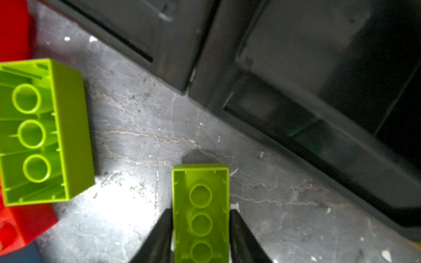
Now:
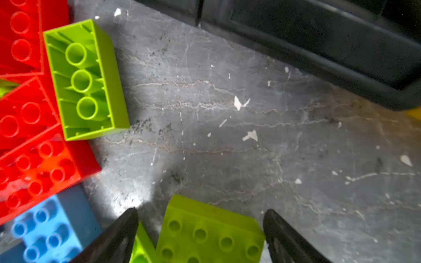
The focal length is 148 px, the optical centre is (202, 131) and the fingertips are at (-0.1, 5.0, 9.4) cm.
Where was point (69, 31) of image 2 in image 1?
[19, 68]
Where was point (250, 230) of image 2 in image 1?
out of view
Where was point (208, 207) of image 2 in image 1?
out of view
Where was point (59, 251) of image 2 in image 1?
out of view
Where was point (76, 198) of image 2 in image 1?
[22, 257]
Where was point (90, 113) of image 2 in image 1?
[41, 175]
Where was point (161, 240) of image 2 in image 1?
out of view
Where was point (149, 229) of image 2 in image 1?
out of view
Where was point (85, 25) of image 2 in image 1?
[41, 64]
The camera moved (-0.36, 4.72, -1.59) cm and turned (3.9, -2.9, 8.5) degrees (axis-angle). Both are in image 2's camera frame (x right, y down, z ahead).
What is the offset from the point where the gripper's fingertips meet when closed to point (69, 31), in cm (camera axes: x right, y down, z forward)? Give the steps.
Same point in image 1: (19, 68)
Lens distortion: small
Corrected for the turn = (19, 68) rotated by (-3.9, 2.9, -8.5) degrees = (34, 108)
Parallax in y = 108 - 31 = 77 px
Pixels from centre = 108 - 131 = -23 px
Depth = (focal length * move down - pixels from centre * move ahead) / parallax = (148 * 4.72 - (-23) * (-1.59)) / 77 = (698.56 - 36.57) / 77 = 661.99 / 77 = 8.6 cm
Right of the camera ~ -7.7 cm
Down from the camera ~ -5.5 cm
From the fingertips = (right, down, depth) - fingertips = (-7.7, -5.5, 8.6) - (-0.1, 5.0, 9.4) = (-7.6, -10.5, -0.8) cm
Between the fingers? no
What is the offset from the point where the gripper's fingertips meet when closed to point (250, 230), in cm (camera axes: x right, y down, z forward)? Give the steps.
Same point in image 1: out of view, so can't triangulate
Estimated depth ~ 9.1 cm
Right of the camera ~ 3.0 cm
Down from the camera ~ 5.7 cm
From the fingertips = (right, down, depth) - fingertips = (3.0, 5.7, 9.1) - (-0.1, 5.0, 9.4) = (3.1, 0.7, -0.3) cm
Between the fingers? maybe
